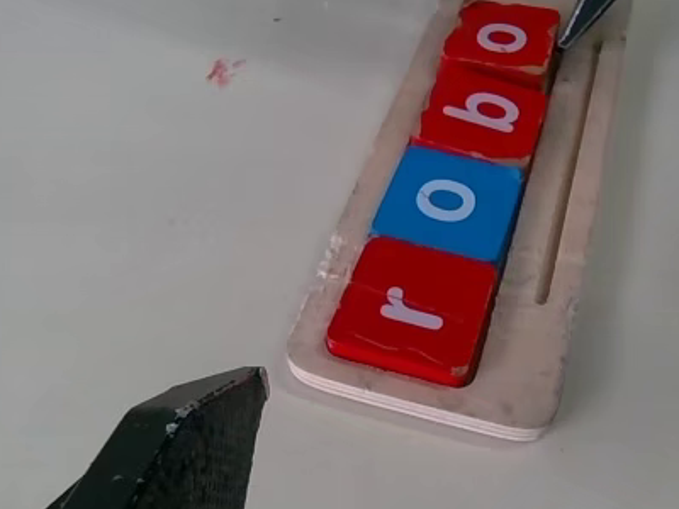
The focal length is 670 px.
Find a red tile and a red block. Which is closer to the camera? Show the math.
Red tile: pixel (488, 117), depth ≈ 17.4 cm
Red block: pixel (411, 314), depth ≈ 14.3 cm
Comparison: 14.3 < 17.4
Closer: red block
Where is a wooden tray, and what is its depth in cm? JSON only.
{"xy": [510, 402], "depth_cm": 14.0}
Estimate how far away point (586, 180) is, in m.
0.173
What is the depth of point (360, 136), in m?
0.174
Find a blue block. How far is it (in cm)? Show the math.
Pixel: (448, 202)
Opposite edges: (390, 188), (515, 218)
Apparent size = √((515 − 390)² + (218 − 188)²) = 129 px
True size ≈ 3.1 cm
Depth = focal length × true size ÷ apparent size = 670 × 3.1 ÷ 129 = 16.1 cm
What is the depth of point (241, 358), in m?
0.143
